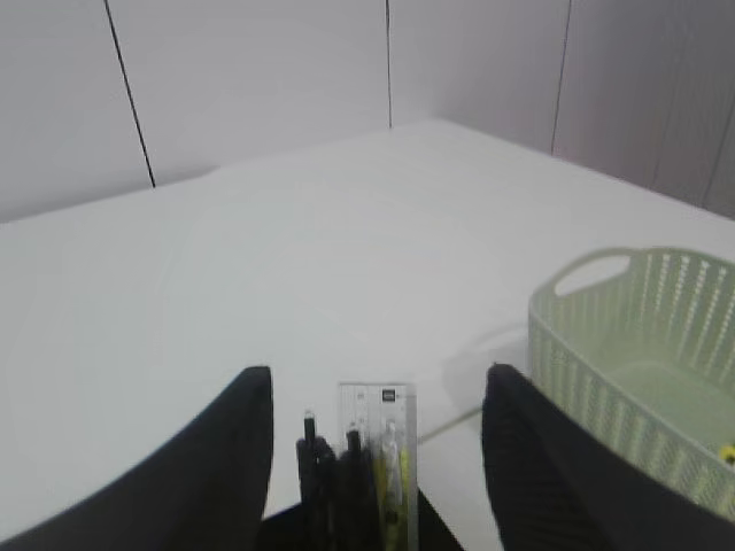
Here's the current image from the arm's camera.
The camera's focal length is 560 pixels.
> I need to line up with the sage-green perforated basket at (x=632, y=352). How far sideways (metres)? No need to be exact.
0.19 right
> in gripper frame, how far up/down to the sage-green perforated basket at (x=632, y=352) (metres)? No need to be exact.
0.14 down
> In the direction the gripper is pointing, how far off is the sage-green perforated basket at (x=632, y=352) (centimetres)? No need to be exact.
27
